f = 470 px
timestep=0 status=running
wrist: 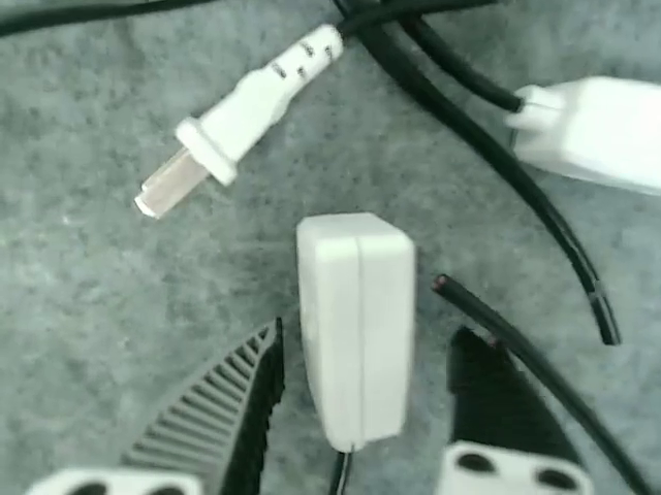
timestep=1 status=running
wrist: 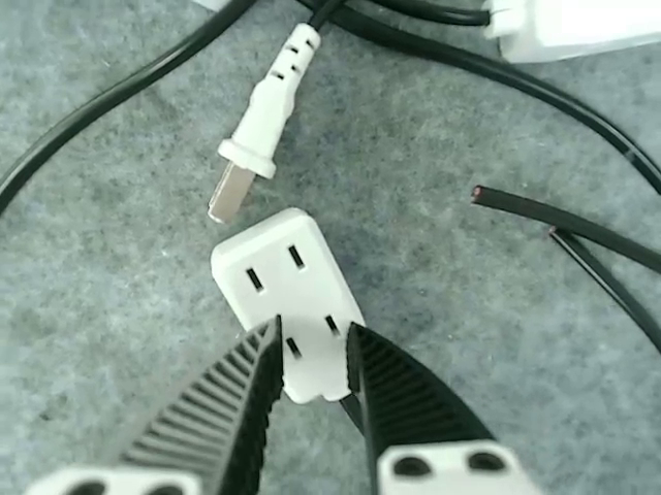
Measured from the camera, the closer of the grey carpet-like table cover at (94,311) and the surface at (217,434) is the surface at (217,434).
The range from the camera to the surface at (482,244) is 122 mm.
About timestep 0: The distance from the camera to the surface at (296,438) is 123 mm.
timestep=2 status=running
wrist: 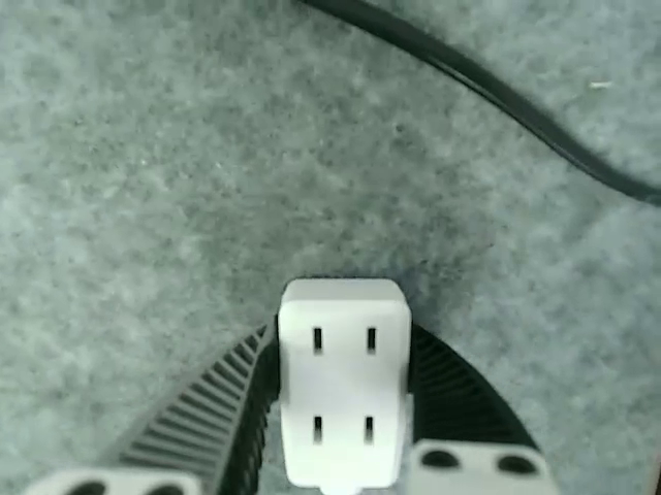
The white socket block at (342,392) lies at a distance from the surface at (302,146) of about 54 mm.
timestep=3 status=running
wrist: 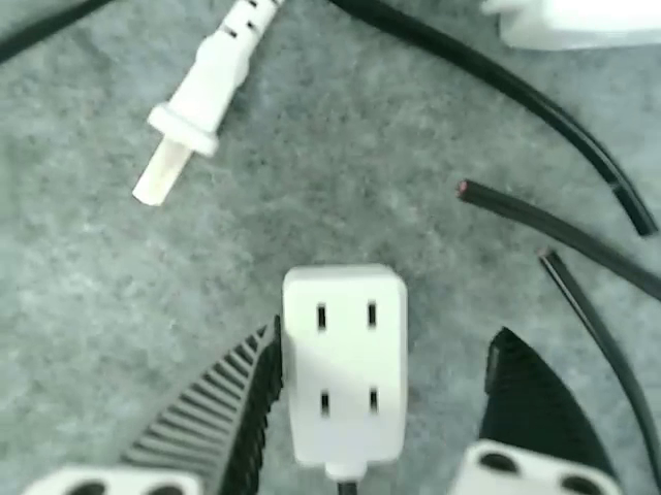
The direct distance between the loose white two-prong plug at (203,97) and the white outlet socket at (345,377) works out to 66 mm.
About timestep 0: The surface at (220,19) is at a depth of 99 mm.
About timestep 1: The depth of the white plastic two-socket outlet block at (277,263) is 106 mm.
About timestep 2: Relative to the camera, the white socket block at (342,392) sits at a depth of 104 mm.
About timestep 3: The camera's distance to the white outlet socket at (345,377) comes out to 105 mm.
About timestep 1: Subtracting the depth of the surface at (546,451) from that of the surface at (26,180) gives -29 mm.
